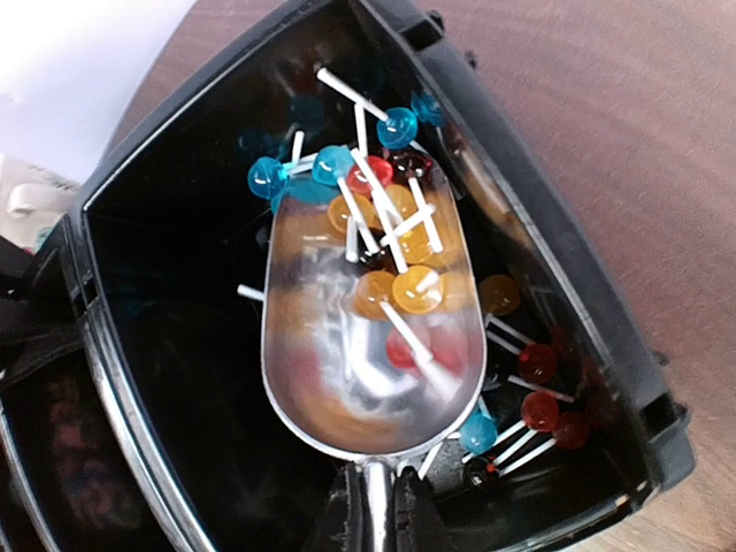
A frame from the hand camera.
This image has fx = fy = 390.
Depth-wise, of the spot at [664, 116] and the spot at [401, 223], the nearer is the spot at [401, 223].
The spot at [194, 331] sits 13.5 cm from the camera.
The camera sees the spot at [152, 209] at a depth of 12.2 cm.
